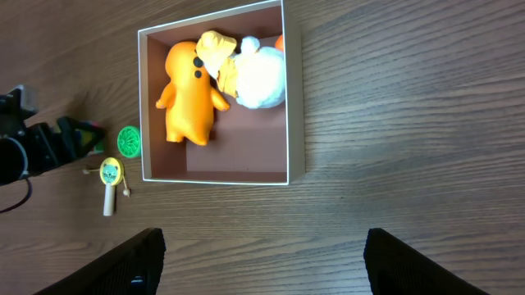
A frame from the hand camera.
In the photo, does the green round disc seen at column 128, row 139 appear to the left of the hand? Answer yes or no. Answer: yes
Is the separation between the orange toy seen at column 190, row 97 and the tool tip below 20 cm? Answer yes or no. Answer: no
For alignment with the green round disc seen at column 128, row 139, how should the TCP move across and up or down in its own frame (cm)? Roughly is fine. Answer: Move the gripper 22 cm left and 10 cm down.
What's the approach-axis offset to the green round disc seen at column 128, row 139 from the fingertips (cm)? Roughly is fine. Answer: Around 33 cm to go.
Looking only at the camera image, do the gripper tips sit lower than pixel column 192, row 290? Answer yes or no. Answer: No.
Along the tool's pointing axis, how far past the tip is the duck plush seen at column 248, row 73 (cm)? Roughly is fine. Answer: Approximately 24 cm.
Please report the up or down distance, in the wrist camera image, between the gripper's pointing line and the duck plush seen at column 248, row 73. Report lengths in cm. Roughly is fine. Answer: Roughly 2 cm up.
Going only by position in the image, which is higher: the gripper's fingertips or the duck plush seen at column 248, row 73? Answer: In the image, the duck plush seen at column 248, row 73 appears higher than the gripper's fingertips.
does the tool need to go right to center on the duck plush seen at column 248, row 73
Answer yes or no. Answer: no
